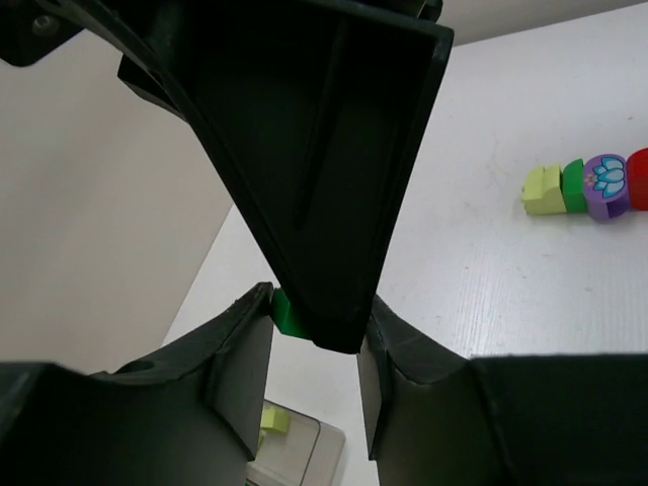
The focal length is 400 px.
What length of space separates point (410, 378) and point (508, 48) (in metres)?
0.729

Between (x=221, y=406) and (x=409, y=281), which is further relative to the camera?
(x=409, y=281)

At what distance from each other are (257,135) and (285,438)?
444mm

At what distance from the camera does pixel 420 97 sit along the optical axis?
0.286 ft

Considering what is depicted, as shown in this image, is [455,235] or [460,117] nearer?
[455,235]

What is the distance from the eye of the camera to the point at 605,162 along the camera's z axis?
0.413 m

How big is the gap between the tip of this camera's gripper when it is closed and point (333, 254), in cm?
5.3

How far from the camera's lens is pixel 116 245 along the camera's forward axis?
57.3 centimetres

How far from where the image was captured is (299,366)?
505 mm

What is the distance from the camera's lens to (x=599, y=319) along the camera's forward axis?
1.238ft

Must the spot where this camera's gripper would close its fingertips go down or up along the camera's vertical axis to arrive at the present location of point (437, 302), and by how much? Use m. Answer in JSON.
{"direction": "down", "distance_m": 0.047}

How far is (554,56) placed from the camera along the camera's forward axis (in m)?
0.583

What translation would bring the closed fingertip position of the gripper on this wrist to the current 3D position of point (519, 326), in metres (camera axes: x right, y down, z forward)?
(0.206, 0.064, 0.258)

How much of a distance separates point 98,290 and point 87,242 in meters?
0.069

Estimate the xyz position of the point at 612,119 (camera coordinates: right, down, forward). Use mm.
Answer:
(352, -159, 483)

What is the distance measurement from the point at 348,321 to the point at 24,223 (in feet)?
1.738

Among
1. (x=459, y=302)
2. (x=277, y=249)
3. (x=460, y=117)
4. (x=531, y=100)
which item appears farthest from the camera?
(x=460, y=117)

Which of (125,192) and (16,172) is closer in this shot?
(16,172)

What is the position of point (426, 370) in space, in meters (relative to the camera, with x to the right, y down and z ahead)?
(0.018, 0.022, 0.070)

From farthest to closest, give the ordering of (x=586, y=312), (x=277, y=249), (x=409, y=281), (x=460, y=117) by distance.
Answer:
1. (x=460, y=117)
2. (x=409, y=281)
3. (x=586, y=312)
4. (x=277, y=249)

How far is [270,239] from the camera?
98 millimetres

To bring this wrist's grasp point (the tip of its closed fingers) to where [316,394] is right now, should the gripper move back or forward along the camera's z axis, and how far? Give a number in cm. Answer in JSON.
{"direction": "forward", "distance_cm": 32.5}

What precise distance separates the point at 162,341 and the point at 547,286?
56.4 centimetres

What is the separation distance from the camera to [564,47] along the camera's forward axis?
0.583 metres

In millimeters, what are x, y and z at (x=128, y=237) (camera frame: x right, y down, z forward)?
(-296, -17, 587)

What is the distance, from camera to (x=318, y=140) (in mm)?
92

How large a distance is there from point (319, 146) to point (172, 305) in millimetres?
632
